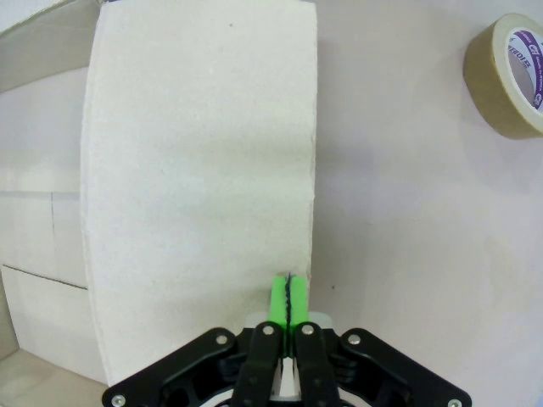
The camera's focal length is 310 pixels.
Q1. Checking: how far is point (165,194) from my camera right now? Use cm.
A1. It's 15.1 cm away.

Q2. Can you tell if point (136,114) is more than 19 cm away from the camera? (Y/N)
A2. N

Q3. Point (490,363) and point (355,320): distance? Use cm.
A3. Somewhere around 18.0 cm.

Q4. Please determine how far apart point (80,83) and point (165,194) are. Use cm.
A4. Estimated: 18.8 cm.

